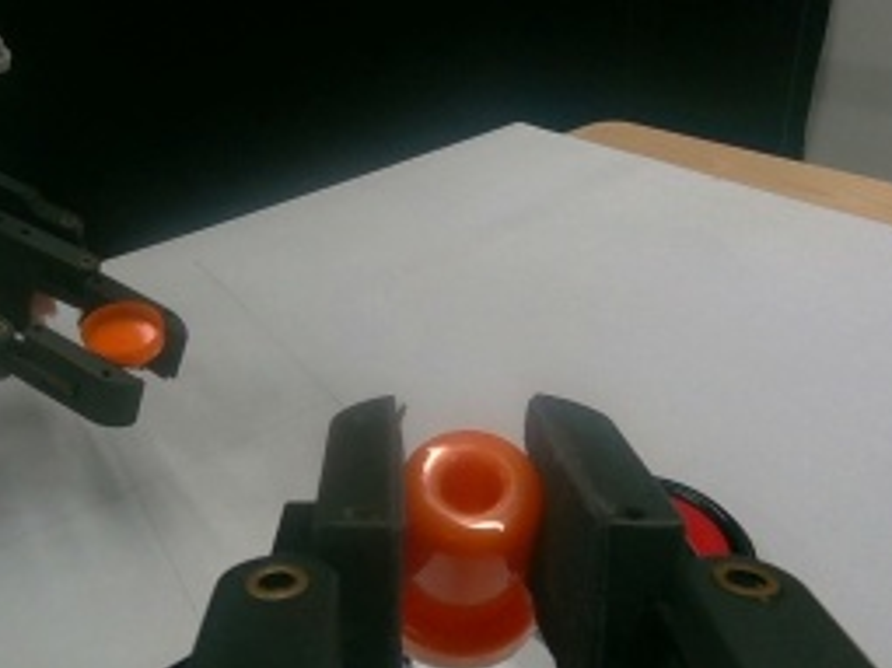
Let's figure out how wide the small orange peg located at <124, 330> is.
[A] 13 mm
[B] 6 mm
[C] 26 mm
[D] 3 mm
C

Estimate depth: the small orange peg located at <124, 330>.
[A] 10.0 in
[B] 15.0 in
A

